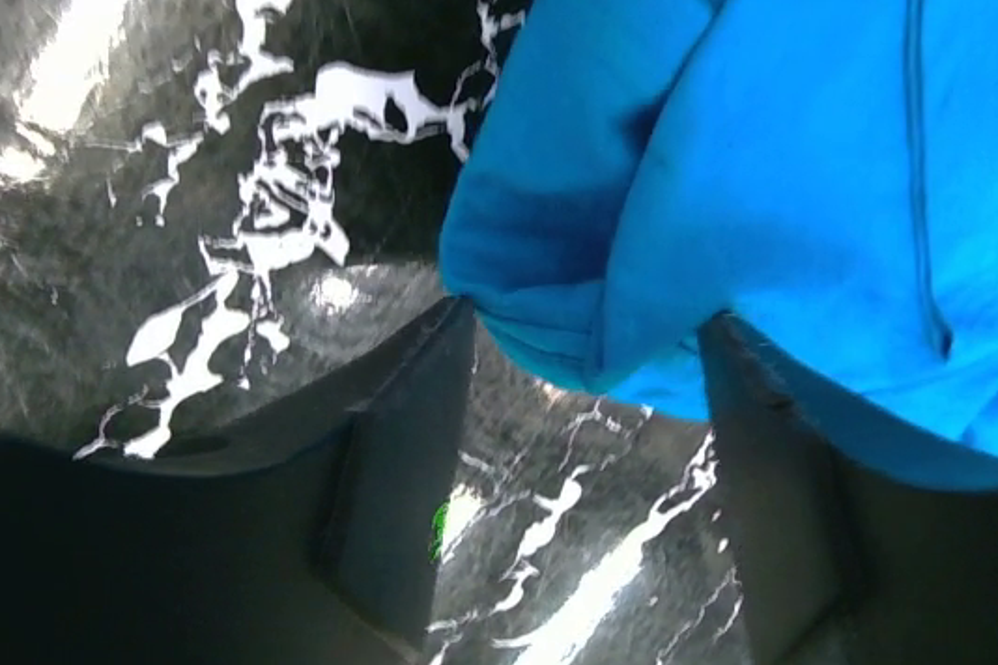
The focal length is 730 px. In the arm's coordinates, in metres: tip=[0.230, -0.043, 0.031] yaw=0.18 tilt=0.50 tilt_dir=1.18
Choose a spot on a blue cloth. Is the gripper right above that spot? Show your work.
Blue cloth: at (843, 88)
Going straight down, the gripper lands at: (584, 323)
Gap right in the picture ~ 0.062 m
Gap up in the picture ~ 0.043 m
Picture right, in the arm's axes = (cos(yaw), sin(yaw)) = (cos(0.18), sin(0.18)) = (0.984, 0.179)
Picture up, in the arm's axes = (-sin(yaw), cos(yaw)) = (-0.179, 0.984)
Move = gap right * picture right + gap up * picture up = 0.062 * (0.984, 0.179) + 0.043 * (-0.179, 0.984) = (0.053, 0.053) m
Target = tip + move = (0.230, -0.043) + (0.053, 0.053) = (0.283, 0.010) m
Distance to move = sqrt(0.053**2 + 0.053**2) = 0.075 m
Lined up (within 0.02 m)? 0.075 >= 0.02, so no
